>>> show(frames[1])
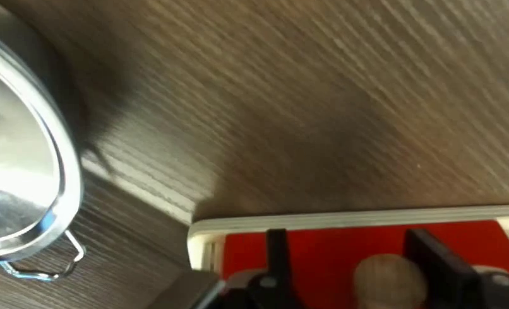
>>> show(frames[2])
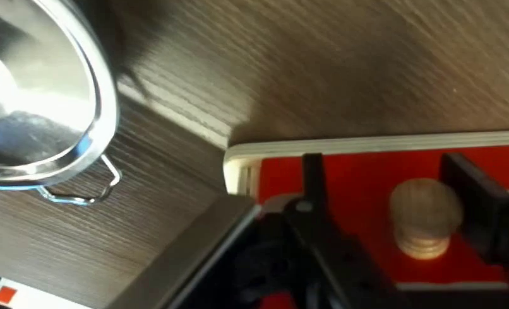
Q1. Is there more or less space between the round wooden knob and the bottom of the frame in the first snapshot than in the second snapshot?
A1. less

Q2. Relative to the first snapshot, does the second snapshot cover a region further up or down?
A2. down

